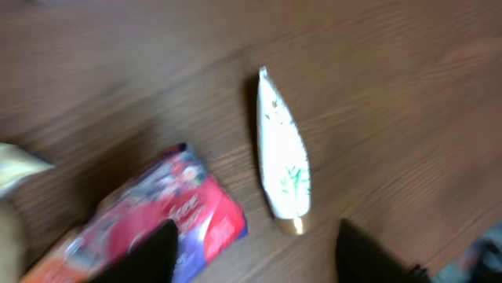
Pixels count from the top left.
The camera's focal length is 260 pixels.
(1) Distance of the tube located at (285, 168) from the gripper fingertips? Roughly is fine. Reply in plain English.
Solution: It's 220 millimetres.
